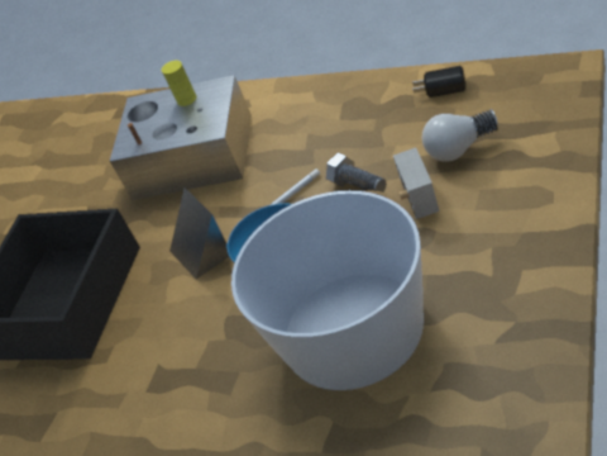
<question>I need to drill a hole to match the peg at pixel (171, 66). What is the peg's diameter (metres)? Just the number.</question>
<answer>0.025</answer>
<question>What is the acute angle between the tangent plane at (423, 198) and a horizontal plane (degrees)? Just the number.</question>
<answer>90</answer>
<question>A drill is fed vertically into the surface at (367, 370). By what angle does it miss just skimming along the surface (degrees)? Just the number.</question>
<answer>11</answer>
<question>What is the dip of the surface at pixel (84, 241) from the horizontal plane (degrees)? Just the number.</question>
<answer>90</answer>
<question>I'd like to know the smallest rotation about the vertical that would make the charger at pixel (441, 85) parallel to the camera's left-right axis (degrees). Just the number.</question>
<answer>4</answer>
